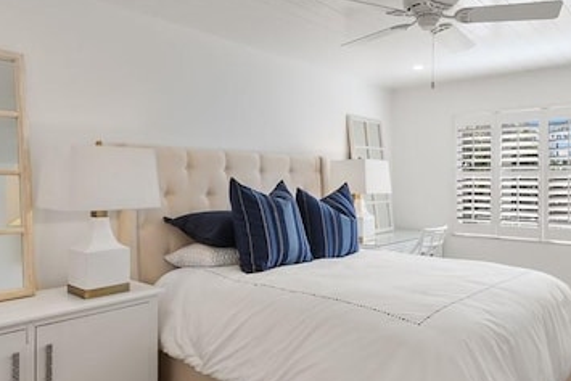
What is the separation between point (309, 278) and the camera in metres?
2.44

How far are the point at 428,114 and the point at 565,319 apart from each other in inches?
126

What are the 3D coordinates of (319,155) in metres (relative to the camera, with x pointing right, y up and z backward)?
(0.33, 0.33, -4.32)

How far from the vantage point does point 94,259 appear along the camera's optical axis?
250cm

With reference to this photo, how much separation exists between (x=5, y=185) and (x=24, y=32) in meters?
0.81

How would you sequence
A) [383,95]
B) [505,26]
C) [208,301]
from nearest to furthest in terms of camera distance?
[208,301], [505,26], [383,95]

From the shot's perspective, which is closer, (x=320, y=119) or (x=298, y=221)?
(x=298, y=221)

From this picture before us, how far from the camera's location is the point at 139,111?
3.17m

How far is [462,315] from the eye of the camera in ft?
5.85

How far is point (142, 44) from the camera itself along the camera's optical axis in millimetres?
3170

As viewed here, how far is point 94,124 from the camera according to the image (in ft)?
9.70

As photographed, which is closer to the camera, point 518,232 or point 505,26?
point 505,26

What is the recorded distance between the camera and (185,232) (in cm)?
312

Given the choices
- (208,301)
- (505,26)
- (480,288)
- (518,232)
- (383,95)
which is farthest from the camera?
(383,95)

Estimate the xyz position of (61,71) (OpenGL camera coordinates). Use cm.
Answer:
(-122, 67, -284)

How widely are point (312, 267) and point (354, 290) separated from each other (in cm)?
62

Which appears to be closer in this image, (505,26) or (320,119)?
(505,26)

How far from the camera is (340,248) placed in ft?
10.4

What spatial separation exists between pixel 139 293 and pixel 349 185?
2.07m

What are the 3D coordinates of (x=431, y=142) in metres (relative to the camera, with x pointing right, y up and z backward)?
(1.62, 0.53, -5.00)

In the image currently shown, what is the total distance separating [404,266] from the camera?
2718 millimetres

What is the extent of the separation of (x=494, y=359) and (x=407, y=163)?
3721 millimetres

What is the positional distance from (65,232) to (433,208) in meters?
3.57
